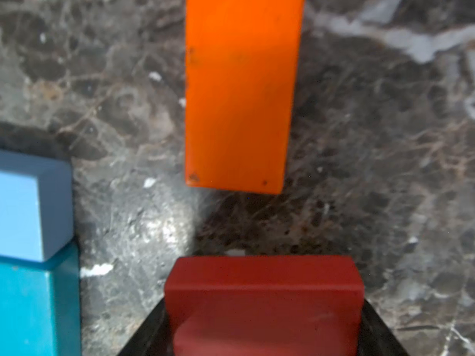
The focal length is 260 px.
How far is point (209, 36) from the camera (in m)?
0.067
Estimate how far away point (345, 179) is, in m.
0.091
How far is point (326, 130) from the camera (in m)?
0.087
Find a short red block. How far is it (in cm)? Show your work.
Position in the image: (276, 307)
Endpoints: (167, 309), (361, 307)
Span in pixels = √((361 - 167)² + (309 - 307)²) = 194 px
True span ≈ 5.9 cm
Depth = focal length · true span / span in pixels = 260 · 5.9 / 194 = 7.9 cm
